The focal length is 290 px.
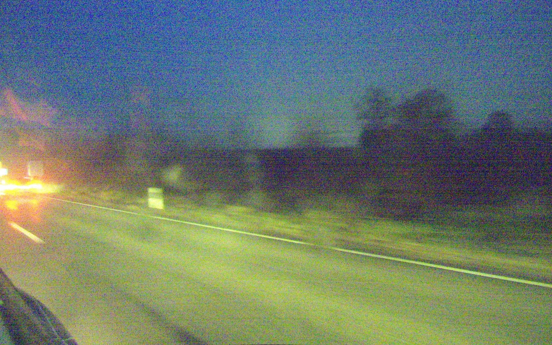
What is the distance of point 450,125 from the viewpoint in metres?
8.23

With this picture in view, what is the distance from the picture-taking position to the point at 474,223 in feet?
22.7

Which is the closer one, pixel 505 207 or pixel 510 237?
pixel 510 237

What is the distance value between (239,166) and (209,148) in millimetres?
2331

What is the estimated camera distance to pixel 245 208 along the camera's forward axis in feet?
39.4

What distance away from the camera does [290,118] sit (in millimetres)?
11728

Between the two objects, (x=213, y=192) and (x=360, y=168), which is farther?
(x=213, y=192)

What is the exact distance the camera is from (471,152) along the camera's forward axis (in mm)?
7632

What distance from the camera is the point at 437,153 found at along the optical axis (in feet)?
27.4

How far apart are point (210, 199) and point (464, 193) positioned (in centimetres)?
1104

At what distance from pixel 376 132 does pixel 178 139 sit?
1408cm

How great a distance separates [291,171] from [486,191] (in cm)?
672

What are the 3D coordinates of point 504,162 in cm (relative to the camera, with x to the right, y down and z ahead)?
(584, -21, 718)

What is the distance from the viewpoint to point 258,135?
46.9 feet

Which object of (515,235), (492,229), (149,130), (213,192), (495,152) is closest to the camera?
(515,235)

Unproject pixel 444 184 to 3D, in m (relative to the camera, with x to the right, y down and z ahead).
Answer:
(5.15, 0.38, 8.55)

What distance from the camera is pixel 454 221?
7.12 metres

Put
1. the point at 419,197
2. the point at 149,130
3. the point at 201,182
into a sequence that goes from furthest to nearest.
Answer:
the point at 149,130 > the point at 201,182 > the point at 419,197

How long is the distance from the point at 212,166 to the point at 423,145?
10634 mm

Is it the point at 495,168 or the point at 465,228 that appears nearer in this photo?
the point at 465,228

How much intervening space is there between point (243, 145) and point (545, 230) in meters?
11.4

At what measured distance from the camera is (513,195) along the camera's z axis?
7118mm

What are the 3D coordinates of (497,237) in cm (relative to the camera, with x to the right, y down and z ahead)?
(490, 139, 623)
